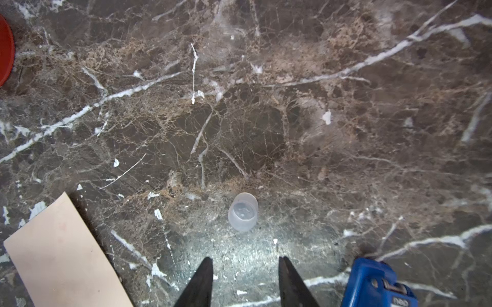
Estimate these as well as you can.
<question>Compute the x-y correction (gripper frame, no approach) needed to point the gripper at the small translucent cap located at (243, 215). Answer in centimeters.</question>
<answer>You'd move 0.1 centimeters right and 2.2 centimeters down.</answer>
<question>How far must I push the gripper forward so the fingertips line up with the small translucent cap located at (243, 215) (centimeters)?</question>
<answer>About 4.7 centimeters along the axis.</answer>
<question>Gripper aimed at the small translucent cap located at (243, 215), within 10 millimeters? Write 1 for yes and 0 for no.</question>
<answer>0</answer>
